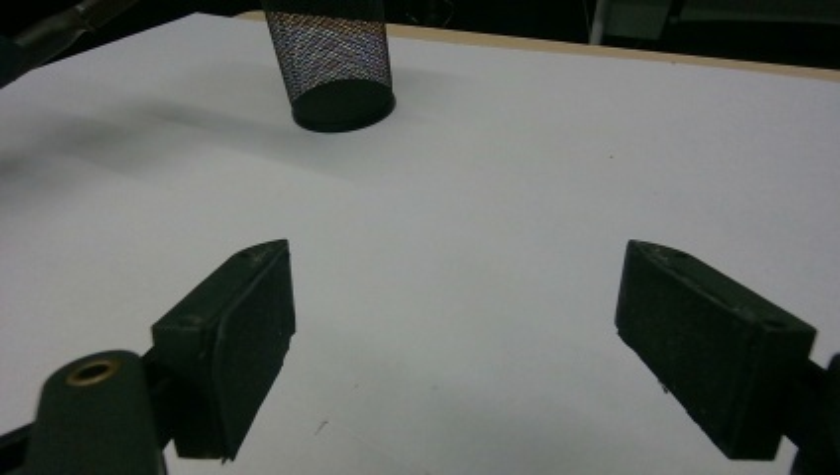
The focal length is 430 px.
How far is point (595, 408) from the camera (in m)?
0.156
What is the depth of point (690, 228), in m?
0.220
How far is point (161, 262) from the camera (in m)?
0.228
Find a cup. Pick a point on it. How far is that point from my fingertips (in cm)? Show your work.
Where the fingertips would meet: pixel (453, 261), depth ≈ 11.2 cm
Cup: pixel (327, 32), depth ≈ 27.2 cm
Forward = object depth − fingertip depth = 27.2 − 11.2 = 16.0 cm
Right of the fingertips ≈ -6.7 cm
Down from the fingertips ≈ -13.6 cm
Total distance = √(forward² + right² + down²) = √(16.0² + (-6.7)² + (-13.6)²) = 22.0 cm
